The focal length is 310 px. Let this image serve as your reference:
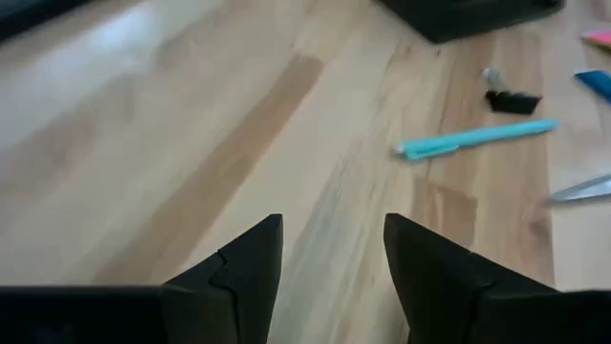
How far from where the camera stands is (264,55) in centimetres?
26.3

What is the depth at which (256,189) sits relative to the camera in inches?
7.10

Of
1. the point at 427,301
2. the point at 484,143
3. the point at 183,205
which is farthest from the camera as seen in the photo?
the point at 484,143

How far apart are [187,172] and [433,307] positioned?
15.2cm

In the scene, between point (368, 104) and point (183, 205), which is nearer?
point (183, 205)

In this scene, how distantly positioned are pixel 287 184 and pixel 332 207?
30 mm

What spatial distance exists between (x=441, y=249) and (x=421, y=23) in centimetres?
29.2

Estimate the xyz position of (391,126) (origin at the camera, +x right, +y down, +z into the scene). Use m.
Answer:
(0.062, -0.033, 0.223)

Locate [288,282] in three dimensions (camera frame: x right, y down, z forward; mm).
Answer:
(-8, 53, 149)

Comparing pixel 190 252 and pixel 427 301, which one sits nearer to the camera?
pixel 427 301

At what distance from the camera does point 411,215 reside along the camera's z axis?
178 millimetres

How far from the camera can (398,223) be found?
0.095 meters

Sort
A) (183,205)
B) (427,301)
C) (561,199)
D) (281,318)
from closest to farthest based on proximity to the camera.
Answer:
(427,301) → (281,318) → (183,205) → (561,199)

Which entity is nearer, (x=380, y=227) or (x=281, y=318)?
(x=281, y=318)

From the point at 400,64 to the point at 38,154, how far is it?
269 millimetres

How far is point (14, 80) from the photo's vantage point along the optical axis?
21.8 centimetres

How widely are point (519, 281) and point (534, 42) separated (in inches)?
14.27

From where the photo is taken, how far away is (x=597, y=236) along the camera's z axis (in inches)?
7.05

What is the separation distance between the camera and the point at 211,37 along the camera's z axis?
272 mm

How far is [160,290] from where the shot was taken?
0.118 feet

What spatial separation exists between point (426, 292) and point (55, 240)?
6.70 inches

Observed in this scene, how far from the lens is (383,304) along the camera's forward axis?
0.480ft

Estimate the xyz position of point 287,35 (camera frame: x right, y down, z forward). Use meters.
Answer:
(-0.016, -0.125, 0.285)
